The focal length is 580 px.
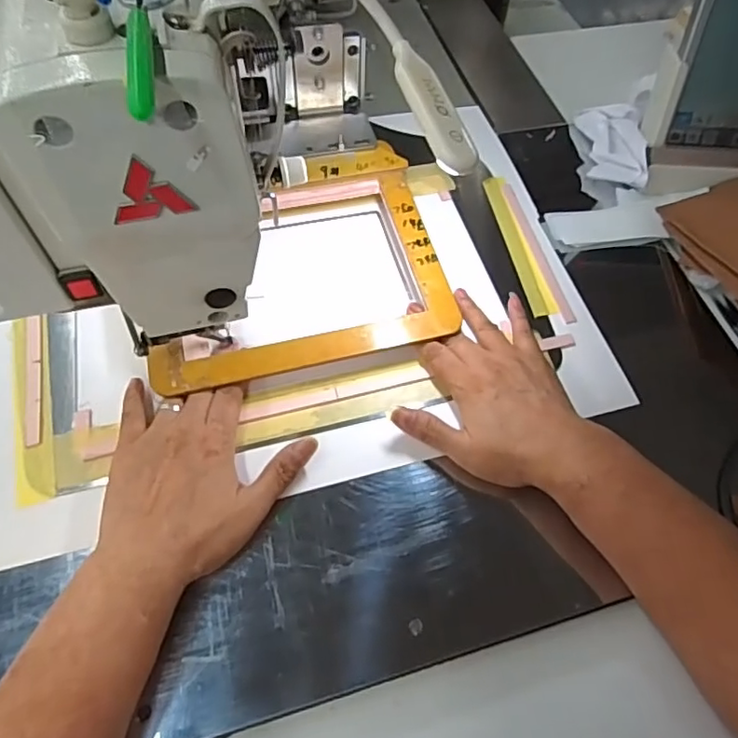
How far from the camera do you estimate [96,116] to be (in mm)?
237

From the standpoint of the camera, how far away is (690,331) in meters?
0.53

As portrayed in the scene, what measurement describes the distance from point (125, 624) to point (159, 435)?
12.1 cm

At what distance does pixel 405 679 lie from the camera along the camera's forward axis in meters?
0.37

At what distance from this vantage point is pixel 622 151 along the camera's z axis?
21.95 inches

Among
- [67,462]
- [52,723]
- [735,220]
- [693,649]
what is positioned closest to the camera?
[52,723]

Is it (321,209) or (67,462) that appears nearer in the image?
(67,462)

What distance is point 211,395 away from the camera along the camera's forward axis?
428 mm

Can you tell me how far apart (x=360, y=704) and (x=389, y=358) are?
0.767 feet

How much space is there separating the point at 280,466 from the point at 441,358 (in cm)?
14.4

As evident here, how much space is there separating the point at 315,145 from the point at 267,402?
0.25 m

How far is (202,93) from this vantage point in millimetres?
240

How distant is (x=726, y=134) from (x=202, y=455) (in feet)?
1.83

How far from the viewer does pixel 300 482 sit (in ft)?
1.36

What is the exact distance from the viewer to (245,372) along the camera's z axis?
434 millimetres

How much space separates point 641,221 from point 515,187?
0.421ft

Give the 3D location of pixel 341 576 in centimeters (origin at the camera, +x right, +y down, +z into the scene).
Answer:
(-1.6, 13.2, 38.9)

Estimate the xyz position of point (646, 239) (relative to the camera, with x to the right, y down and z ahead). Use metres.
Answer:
(0.272, -0.129, 0.549)

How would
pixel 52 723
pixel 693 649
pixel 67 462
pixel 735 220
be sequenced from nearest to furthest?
pixel 52 723 < pixel 693 649 < pixel 67 462 < pixel 735 220

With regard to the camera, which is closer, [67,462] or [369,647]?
[369,647]

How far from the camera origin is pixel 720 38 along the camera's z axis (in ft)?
1.69

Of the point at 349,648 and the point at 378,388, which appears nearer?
the point at 349,648

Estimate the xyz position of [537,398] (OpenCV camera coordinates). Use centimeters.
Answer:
(12.1, 1.9, 41.2)
